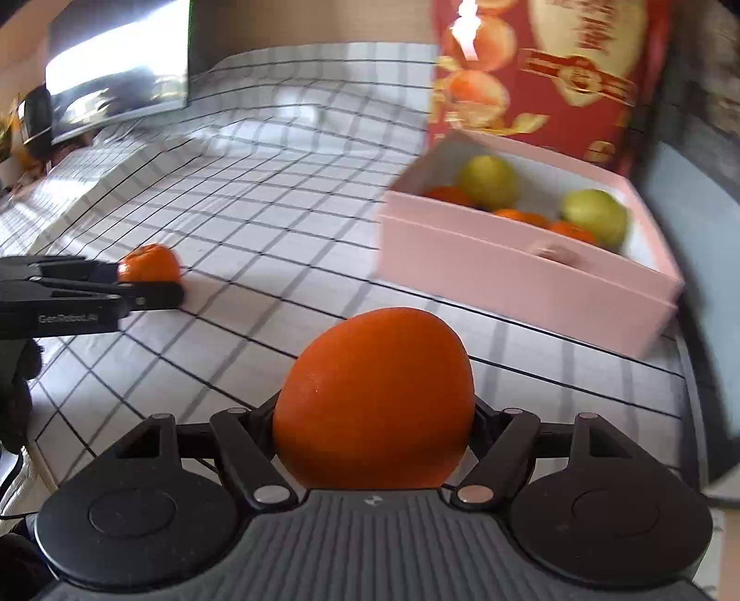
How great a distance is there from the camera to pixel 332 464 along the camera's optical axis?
0.291 feet

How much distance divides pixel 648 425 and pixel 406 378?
0.178 m

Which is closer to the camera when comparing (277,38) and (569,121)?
(569,121)

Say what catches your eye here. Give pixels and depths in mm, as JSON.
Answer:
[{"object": "large round orange", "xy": [375, 398], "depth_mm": 90}]

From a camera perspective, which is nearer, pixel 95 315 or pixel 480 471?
pixel 480 471

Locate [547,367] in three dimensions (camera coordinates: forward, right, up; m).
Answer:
(0.189, 0.105, -0.035)

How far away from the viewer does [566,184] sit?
306mm

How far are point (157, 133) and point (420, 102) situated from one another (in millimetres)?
554

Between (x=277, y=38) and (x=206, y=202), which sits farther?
(x=277, y=38)

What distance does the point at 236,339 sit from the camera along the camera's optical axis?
0.665 feet

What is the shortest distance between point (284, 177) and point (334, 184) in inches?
2.74

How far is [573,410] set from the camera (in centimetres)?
16.6

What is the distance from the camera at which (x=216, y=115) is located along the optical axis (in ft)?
1.657

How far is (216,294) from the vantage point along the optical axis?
23.3 centimetres

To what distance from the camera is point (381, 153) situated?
17.40 inches

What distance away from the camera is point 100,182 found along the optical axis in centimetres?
36.3

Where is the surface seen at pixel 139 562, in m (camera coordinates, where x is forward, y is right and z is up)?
(0.032, -0.035, -0.038)

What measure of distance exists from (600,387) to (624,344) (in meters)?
0.039
